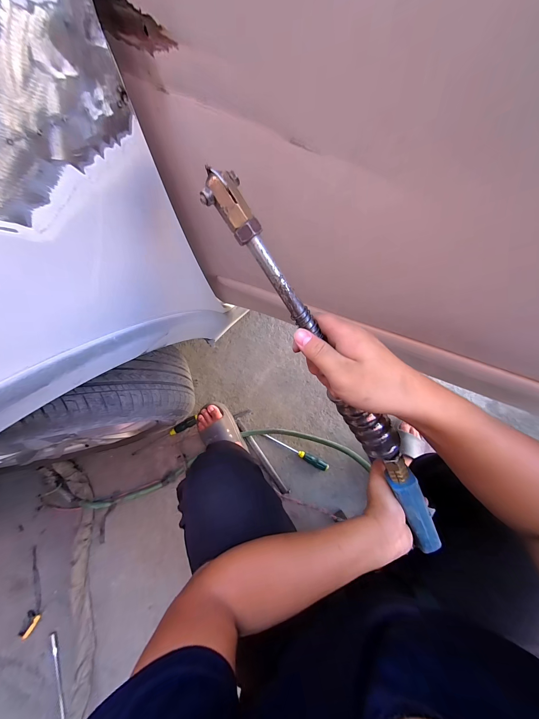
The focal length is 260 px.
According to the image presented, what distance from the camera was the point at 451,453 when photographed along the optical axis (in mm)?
258

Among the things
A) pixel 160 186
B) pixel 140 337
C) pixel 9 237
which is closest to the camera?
pixel 9 237

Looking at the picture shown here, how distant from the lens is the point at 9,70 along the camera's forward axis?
0.501 feet

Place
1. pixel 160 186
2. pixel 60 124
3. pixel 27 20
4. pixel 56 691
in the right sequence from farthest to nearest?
pixel 56 691 → pixel 160 186 → pixel 60 124 → pixel 27 20

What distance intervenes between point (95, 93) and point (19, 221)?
0.11 meters

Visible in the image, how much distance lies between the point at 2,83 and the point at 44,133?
0.088ft

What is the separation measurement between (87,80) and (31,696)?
4.464 feet

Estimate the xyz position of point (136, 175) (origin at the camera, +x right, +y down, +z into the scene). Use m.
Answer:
(-0.122, -0.168, 0.238)

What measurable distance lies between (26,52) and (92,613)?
115.8cm

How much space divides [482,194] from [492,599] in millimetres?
676

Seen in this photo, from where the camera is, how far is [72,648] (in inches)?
28.23

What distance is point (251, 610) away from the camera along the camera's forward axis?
0.29m

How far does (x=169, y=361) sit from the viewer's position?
22.38 inches

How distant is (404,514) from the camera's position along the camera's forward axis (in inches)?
13.95

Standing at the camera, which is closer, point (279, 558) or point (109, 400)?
point (279, 558)

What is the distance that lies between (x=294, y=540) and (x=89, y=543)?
0.79 meters

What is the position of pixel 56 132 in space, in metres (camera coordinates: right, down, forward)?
(-0.151, -0.161, 0.183)

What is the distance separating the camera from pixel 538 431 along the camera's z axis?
900mm

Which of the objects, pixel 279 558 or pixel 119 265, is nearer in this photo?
pixel 119 265

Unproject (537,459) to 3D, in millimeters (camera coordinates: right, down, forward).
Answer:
(247, 92, 238)

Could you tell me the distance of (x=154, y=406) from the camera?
502mm

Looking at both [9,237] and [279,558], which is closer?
[9,237]

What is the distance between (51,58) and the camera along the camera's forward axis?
159 millimetres
